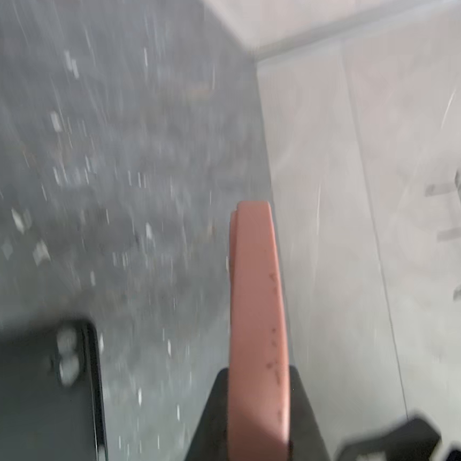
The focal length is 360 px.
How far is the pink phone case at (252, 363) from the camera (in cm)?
7.4
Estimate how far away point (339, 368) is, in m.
0.696
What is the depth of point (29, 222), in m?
0.233
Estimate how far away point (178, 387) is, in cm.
34.3
